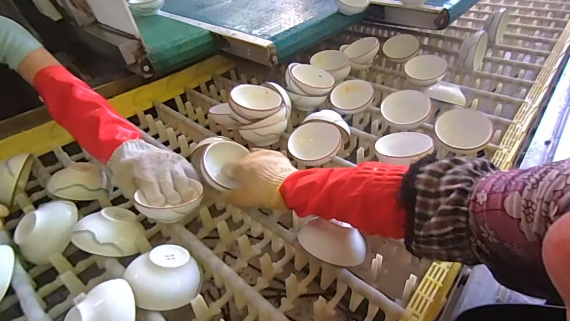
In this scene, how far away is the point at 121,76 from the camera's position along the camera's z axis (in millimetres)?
1008

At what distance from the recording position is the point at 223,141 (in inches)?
24.53

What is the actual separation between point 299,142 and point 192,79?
1.799 feet

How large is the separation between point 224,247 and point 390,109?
17.49 inches

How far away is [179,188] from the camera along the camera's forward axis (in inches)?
23.31

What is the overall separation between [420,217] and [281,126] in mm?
407

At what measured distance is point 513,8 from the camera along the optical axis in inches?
42.41

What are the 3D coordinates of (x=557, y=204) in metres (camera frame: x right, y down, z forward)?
(0.201, 0.033, 0.215)

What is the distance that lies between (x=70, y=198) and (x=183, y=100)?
0.406 metres

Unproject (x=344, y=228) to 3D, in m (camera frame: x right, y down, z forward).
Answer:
(0.092, 0.103, 0.479)

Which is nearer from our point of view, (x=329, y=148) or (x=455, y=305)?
(x=455, y=305)

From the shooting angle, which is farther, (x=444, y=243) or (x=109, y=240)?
(x=109, y=240)

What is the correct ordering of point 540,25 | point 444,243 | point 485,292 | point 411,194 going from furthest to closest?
point 540,25, point 485,292, point 411,194, point 444,243

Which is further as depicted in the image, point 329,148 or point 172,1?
point 172,1

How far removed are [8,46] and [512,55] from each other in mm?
1243

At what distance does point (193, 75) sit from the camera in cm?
102.9

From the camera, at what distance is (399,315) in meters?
0.399

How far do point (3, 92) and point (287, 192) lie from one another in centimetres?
67.0

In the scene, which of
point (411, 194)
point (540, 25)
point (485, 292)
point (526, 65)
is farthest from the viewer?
point (540, 25)

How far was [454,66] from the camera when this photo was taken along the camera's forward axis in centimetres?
85.9

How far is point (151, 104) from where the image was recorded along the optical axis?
3.083 feet

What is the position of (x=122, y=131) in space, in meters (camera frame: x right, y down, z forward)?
(-0.323, -0.060, 0.662)

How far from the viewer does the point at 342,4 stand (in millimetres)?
858
